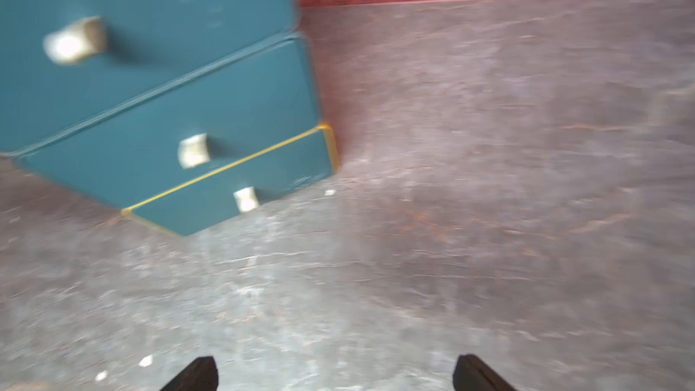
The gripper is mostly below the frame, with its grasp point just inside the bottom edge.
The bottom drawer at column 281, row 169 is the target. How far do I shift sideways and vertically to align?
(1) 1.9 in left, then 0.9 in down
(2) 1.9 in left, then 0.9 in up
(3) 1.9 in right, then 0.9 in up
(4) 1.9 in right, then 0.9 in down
2
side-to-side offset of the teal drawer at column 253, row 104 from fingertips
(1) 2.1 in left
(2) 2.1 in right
1
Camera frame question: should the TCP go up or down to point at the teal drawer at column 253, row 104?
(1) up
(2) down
1
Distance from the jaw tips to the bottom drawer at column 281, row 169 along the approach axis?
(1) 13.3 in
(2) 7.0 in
2
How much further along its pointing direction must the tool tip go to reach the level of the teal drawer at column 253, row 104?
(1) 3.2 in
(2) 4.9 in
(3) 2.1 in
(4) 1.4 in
2
